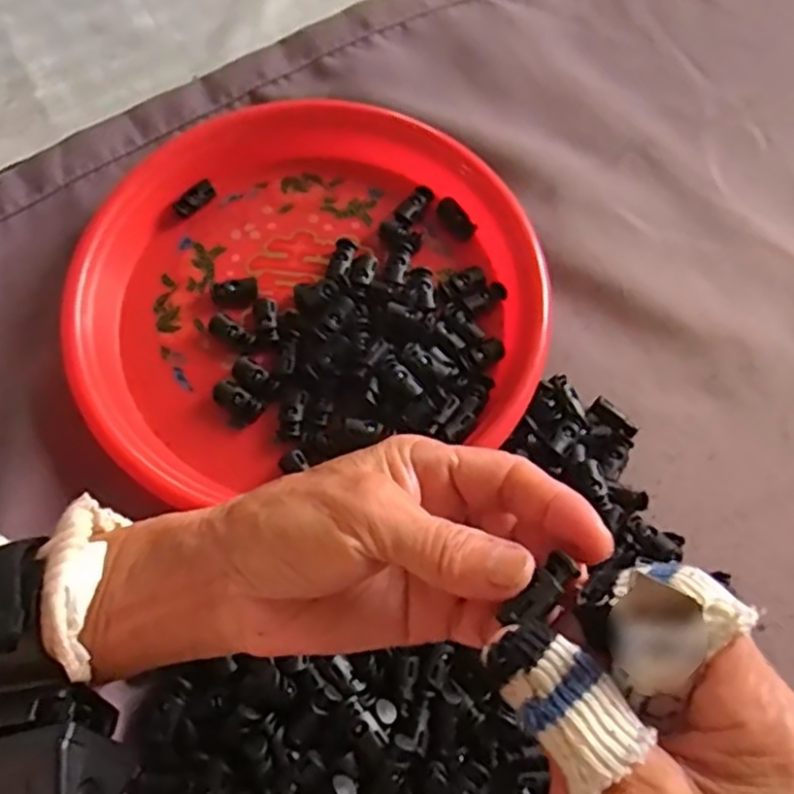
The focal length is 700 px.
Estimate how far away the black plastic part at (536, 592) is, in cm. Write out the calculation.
Opposite edges: (569, 557), (503, 626)
Real size ≈ 2.7 cm
Apparent size = √((569 − 503)² + (626 − 557)²) = 95 px
Distance = focal length × real size ÷ apparent size = 700 × 2.7 ÷ 95 = 19.9 cm
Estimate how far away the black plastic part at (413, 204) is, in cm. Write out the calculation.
Opposite edges: (399, 223), (431, 190)
Real size ≈ 2.8 cm
Apparent size = √((431 − 399)² + (223 − 190)²) = 46 px
Distance = focal length × real size ÷ apparent size = 700 × 2.8 ÷ 46 = 42.6 cm
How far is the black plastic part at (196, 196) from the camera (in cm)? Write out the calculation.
Opposite edges: (174, 214), (212, 184)
Real size ≈ 3.0 cm
Apparent size = √((212 − 174)² + (214 − 184)²) = 48 px
Distance = focal length × real size ÷ apparent size = 700 × 3.0 ÷ 48 = 43.8 cm
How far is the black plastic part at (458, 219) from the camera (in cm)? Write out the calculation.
Opposite edges: (439, 200), (469, 240)
Real size ≈ 3.0 cm
Apparent size = √((469 − 439)² + (240 − 200)²) = 50 px
Distance = focal length × real size ÷ apparent size = 700 × 3.0 ÷ 50 = 42.0 cm
